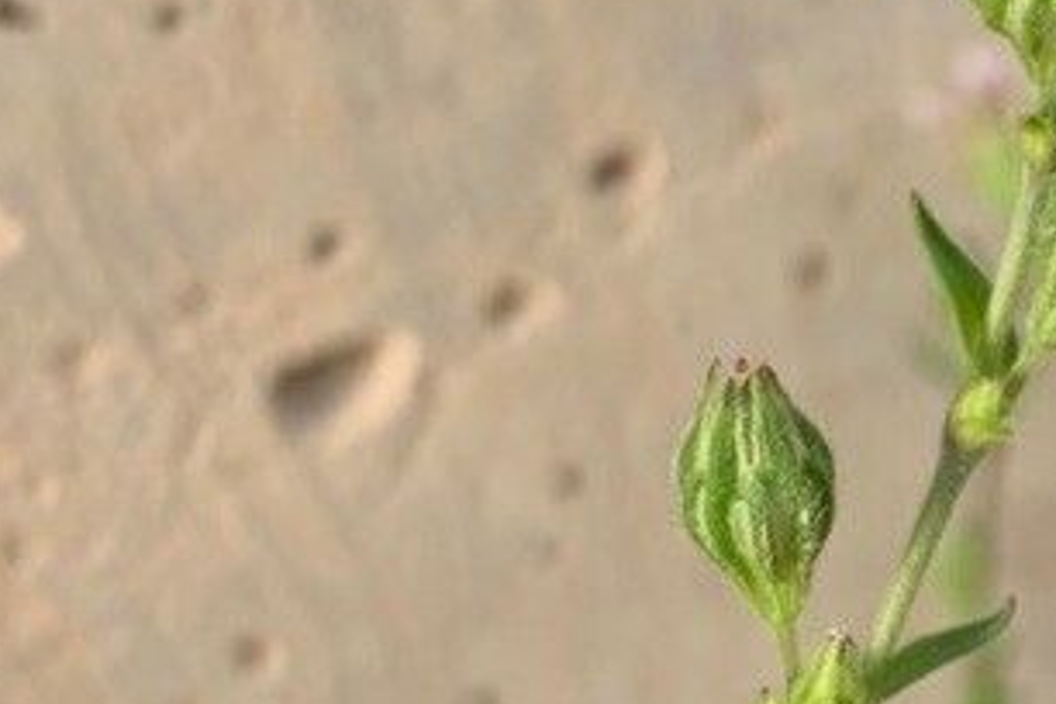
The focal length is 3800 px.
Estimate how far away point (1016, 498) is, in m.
0.31
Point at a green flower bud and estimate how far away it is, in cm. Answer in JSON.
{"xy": [757, 488], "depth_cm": 20.3}
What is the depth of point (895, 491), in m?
0.30
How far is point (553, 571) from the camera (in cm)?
28.3
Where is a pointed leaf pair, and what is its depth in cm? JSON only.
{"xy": [961, 288], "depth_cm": 20.4}
